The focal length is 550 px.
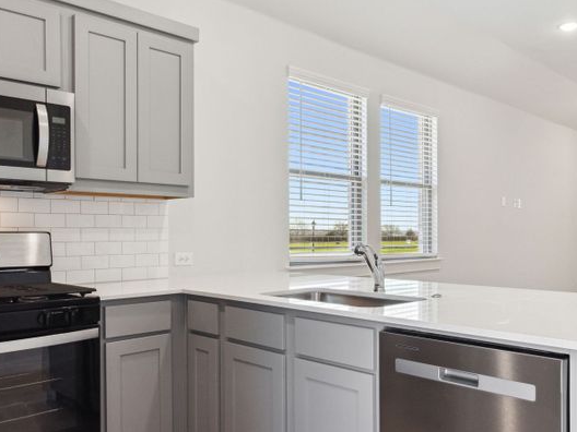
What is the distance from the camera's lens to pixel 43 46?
2.66 meters

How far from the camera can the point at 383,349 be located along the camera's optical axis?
1820 millimetres

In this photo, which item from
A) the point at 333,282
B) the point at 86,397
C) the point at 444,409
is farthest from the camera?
the point at 333,282

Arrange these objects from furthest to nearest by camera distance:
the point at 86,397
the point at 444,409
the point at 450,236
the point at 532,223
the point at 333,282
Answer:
the point at 532,223, the point at 450,236, the point at 333,282, the point at 86,397, the point at 444,409

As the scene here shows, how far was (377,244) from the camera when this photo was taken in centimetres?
475

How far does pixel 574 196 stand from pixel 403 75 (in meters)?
4.21

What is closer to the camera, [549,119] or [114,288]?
[114,288]

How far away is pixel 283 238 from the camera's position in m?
4.08

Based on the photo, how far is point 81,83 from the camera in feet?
9.14

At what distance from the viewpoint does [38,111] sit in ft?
8.48

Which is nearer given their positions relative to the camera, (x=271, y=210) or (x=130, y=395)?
(x=130, y=395)

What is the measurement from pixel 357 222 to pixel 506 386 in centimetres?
323

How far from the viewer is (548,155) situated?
7246 mm

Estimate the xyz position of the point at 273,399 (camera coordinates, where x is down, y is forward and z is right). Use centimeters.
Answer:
(76, 226, -6)

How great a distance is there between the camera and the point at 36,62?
2.64 metres

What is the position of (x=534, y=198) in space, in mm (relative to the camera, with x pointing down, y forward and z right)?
(-235, 6941, 3211)

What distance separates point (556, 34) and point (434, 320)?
4.20m

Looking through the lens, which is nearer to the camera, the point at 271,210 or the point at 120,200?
the point at 120,200

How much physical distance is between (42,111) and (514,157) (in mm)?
5561

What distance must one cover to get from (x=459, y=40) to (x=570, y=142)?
150 inches

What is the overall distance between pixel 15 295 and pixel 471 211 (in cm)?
474

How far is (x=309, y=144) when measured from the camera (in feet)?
14.1

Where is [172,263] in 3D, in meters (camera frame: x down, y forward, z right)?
(0.30, 3.49, -0.71)
